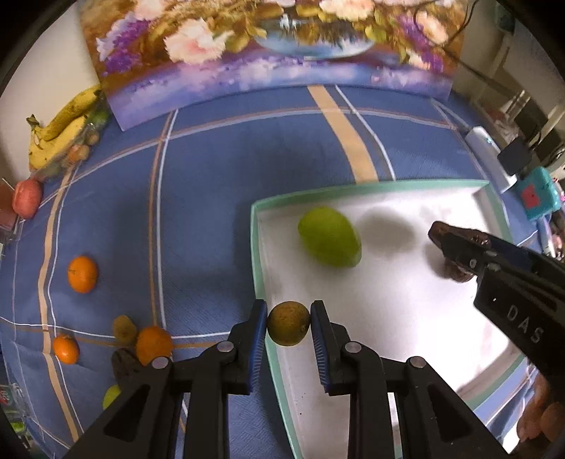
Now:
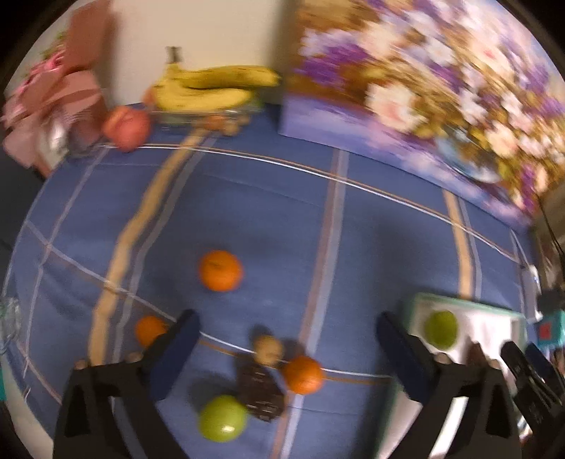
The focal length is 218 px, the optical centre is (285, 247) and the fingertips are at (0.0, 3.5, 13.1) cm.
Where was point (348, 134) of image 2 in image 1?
[169, 94]
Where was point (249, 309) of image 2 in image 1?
[111, 298]
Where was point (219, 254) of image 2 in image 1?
[75, 260]
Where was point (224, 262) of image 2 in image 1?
[77, 265]
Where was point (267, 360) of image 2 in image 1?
[124, 340]
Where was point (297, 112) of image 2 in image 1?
[121, 106]
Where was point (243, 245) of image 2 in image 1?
[98, 244]
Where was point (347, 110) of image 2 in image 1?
[155, 75]
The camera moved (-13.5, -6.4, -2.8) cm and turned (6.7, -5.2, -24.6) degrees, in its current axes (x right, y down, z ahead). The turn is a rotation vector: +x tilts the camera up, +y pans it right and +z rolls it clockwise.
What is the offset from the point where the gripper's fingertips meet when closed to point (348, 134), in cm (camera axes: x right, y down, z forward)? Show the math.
Same point in image 1: (169, 94)
Lens distortion: too large to triangulate
Depth ≈ 27.9 cm
Right of the camera ≈ 9.2 cm
Down from the camera ≈ -16.6 cm
Offset = (right, down, depth) - fingertips = (9.2, -16.6, 27.9) - (0.0, 3.5, 13.1) = (9.2, -20.1, 14.8) cm
Between the fingers? no
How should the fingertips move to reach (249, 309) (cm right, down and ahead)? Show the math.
Same point in image 1: (111, 298)
Lens distortion: too large to triangulate
Depth ≈ 20.1 cm
Right of the camera ≈ -3.4 cm
Down from the camera ≈ 5.9 cm
Offset = (right, down, depth) - fingertips = (-3.4, 5.9, 20.1) - (0.0, 3.5, 13.1) = (-3.4, 2.4, 7.0) cm
Between the fingers? no
